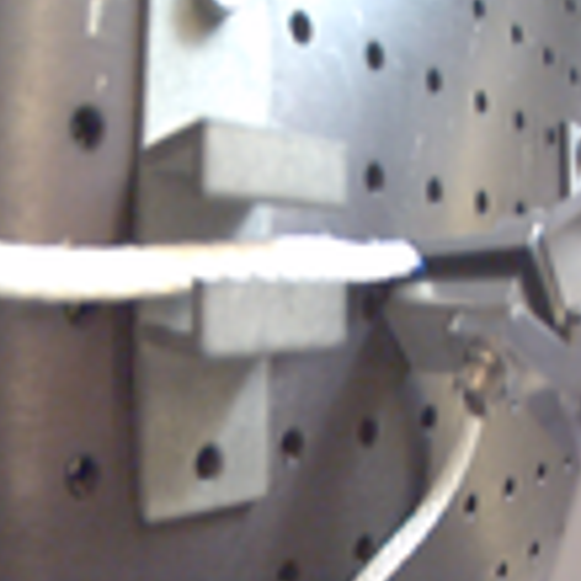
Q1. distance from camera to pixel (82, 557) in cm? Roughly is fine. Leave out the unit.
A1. 10

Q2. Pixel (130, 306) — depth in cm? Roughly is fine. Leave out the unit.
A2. 10

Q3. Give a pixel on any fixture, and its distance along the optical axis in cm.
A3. (215, 386), 11 cm

